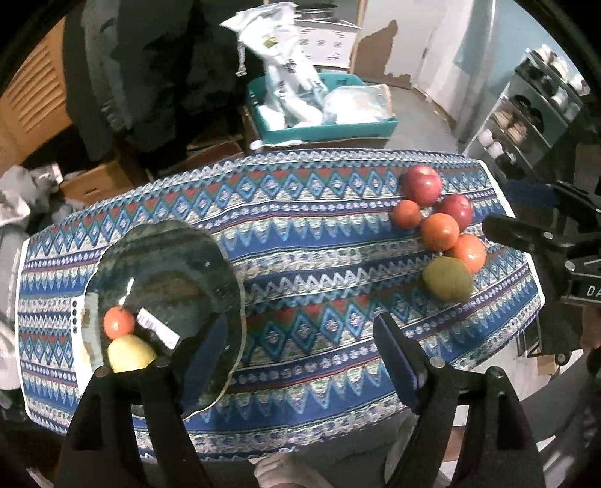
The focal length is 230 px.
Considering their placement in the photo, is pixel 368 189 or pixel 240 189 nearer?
pixel 240 189

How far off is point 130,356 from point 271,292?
18.3 cm

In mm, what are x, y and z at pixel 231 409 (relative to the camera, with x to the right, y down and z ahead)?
(-77, 180, 213)

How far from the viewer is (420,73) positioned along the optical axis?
1.216 meters

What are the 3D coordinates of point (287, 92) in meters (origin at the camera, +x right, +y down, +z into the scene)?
(-0.027, -0.378, 0.445)

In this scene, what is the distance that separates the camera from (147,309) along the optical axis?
258 mm

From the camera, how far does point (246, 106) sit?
1.603 feet

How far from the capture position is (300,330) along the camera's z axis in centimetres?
24.8

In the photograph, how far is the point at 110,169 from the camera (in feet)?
1.773

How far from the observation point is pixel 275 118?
489mm

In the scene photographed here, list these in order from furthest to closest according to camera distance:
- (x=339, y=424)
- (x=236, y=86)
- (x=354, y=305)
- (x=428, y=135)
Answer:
(x=428, y=135), (x=236, y=86), (x=354, y=305), (x=339, y=424)

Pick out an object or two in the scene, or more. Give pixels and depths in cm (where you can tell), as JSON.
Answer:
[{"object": "dark glass plate", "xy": [180, 270]}, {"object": "worktop", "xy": [319, 240], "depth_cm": 31.2}, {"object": "small orange fruit", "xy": [118, 321], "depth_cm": 21.3}, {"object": "dull yellow-green fruit", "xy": [446, 278], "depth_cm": 26.1}]

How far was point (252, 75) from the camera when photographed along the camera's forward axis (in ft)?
1.511

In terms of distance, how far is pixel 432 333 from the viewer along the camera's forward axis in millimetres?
269

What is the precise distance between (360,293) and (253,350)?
5.99 inches

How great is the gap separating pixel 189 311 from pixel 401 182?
0.404 m

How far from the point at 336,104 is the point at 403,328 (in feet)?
1.673

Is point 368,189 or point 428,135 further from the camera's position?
point 428,135
